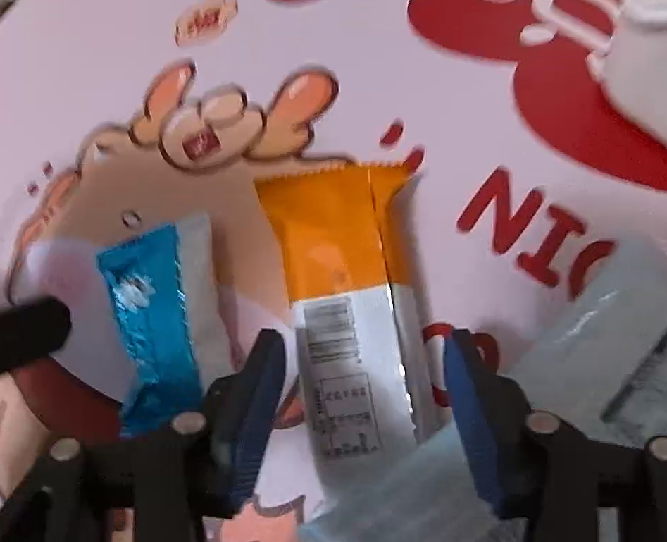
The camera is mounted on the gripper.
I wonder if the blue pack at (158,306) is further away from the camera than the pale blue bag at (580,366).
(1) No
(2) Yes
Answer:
2
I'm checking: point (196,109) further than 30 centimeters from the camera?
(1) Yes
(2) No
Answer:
2
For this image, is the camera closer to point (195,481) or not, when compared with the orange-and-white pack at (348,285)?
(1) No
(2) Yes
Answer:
2
